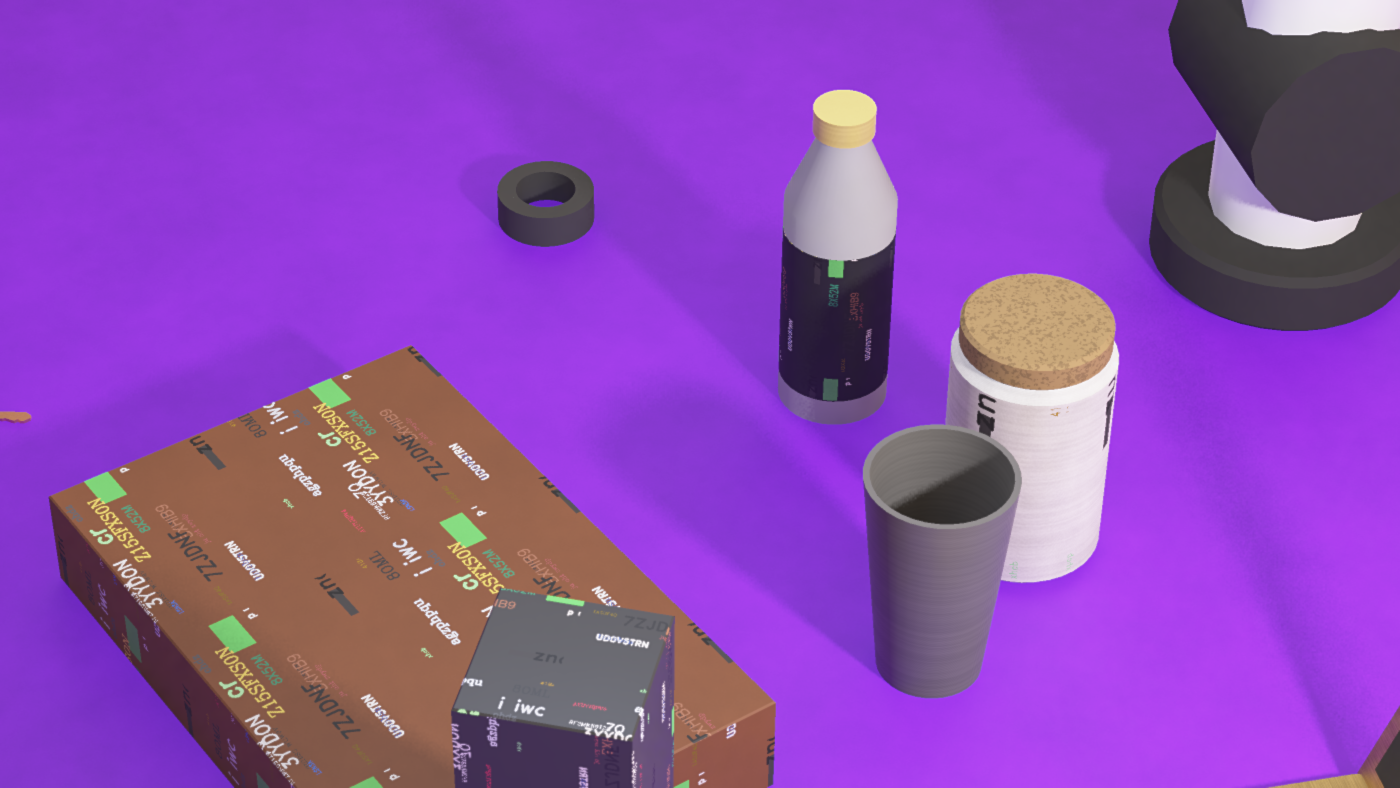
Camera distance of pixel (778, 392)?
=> Approximately 1.72 m.
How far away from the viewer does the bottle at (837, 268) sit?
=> Roughly 1.63 m.
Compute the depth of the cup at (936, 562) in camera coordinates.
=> It's 1.48 m away.
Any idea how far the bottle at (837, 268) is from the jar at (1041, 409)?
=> roughly 0.15 m
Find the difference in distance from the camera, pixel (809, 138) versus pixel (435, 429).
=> It's 0.28 m farther away.
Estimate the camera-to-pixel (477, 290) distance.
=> About 1.78 m.
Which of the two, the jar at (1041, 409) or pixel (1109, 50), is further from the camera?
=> Pixel (1109, 50) is the more distant one.
